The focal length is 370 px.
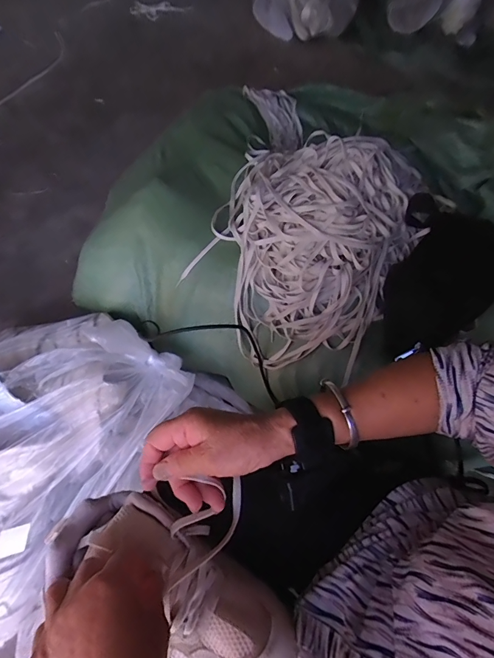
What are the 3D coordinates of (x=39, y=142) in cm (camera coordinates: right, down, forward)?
(-75.8, -68.0, 135.3)

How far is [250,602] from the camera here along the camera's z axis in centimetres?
32.6

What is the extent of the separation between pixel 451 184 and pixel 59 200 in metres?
1.102

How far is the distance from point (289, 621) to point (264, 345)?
37.4 centimetres

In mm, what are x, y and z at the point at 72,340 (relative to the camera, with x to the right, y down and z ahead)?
(-327, 21, 696)

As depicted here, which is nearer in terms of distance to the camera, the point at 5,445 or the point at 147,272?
the point at 5,445

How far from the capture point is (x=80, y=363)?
610 millimetres

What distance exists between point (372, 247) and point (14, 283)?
0.966 metres

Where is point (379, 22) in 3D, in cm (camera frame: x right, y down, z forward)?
(77.4, -178.3, 216.0)

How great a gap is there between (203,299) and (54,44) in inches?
78.73

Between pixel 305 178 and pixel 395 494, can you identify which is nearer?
pixel 395 494

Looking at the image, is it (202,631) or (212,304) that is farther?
(212,304)

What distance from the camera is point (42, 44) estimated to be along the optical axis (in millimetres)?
1836

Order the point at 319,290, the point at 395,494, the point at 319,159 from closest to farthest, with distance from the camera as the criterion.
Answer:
the point at 395,494 < the point at 319,290 < the point at 319,159

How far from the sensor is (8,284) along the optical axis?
1.039 meters

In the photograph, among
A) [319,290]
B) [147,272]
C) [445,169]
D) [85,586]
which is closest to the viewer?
[85,586]

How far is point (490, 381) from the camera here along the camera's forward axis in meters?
0.298

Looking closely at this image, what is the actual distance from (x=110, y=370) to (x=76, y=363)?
2.51 inches

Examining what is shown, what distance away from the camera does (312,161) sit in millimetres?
608

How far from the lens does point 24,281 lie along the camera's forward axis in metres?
1.045

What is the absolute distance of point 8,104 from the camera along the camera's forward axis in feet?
4.782

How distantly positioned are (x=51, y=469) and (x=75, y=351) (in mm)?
189

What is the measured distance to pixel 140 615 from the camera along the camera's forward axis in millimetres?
250
